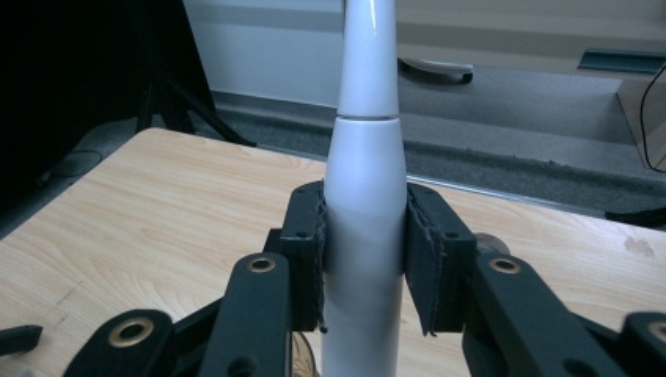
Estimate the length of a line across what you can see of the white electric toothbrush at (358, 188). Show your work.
Actual size ~ 2.1 cm
Opposite edges: (324, 188), (405, 188)
Size in the image = 405 - 324 = 81 px
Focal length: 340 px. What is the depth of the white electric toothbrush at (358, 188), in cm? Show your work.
Depth = focal length * actual size / size in the image = 340 * 2.1 / 81 = 8.8 cm
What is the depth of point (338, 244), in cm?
9.0
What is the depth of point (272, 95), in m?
1.518
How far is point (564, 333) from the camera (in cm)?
5.2
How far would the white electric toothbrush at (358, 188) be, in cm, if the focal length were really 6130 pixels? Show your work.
Depth = focal length * actual size / size in the image = 6130 * 2.1 / 81 = 158.9 cm
